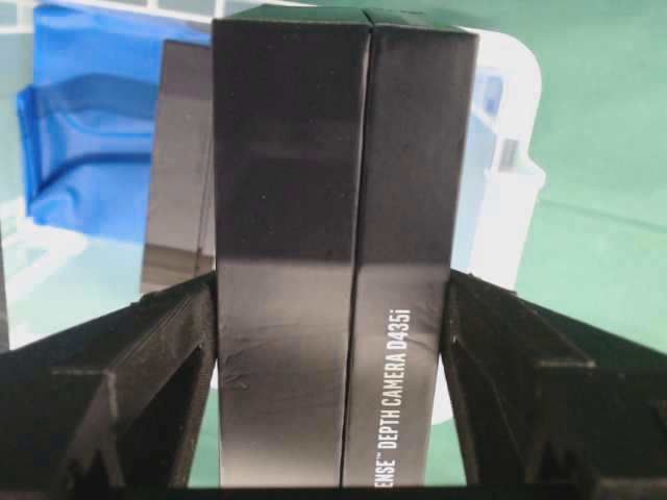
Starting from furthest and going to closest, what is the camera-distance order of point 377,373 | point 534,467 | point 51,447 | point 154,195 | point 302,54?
point 154,195
point 377,373
point 302,54
point 534,467
point 51,447

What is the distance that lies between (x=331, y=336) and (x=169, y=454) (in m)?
0.042

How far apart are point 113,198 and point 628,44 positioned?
1.188 feet

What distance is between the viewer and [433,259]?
139mm

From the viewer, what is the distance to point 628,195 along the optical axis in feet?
1.500

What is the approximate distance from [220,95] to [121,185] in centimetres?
37.8

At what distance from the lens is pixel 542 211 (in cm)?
46.7

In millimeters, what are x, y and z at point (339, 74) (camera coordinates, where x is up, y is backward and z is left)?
(34, -124, -2)

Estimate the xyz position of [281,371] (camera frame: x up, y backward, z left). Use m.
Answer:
(-0.025, -0.151, 0.011)

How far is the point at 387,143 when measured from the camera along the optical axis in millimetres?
129

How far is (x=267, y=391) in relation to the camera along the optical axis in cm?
15.4

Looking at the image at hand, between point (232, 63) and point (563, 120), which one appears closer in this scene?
point (232, 63)

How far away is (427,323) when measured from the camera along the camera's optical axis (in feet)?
0.478

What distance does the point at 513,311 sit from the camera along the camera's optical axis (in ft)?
0.390

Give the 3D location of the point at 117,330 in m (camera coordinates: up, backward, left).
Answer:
(-0.012, -0.110, 0.035)

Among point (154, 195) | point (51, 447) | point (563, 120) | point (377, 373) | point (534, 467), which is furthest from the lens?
point (563, 120)

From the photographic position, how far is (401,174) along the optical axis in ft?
0.431

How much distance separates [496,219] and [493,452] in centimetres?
20.0

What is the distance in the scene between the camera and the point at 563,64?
0.439m

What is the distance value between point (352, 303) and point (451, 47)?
0.180 feet

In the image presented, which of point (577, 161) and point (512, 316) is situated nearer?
point (512, 316)

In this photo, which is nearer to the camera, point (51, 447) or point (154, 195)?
point (51, 447)

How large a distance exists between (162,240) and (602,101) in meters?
0.295
